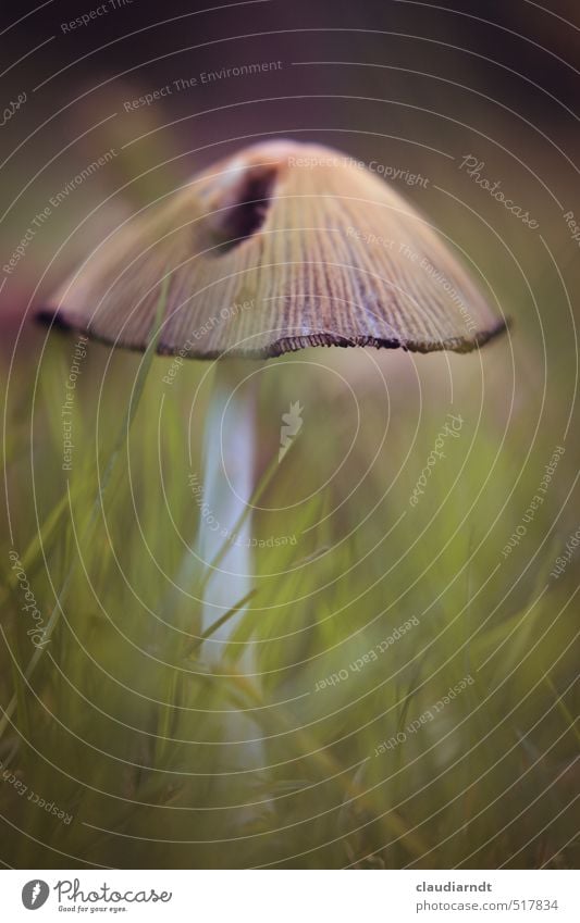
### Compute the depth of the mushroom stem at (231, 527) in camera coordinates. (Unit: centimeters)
About 8.4 cm.

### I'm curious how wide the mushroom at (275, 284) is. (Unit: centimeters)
3.7 cm or so.

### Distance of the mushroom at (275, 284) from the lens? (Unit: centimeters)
7.8 cm, roughly.

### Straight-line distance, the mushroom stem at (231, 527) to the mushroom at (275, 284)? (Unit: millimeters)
It's about 21 mm.

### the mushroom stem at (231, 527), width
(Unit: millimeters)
Maybe 4 mm.

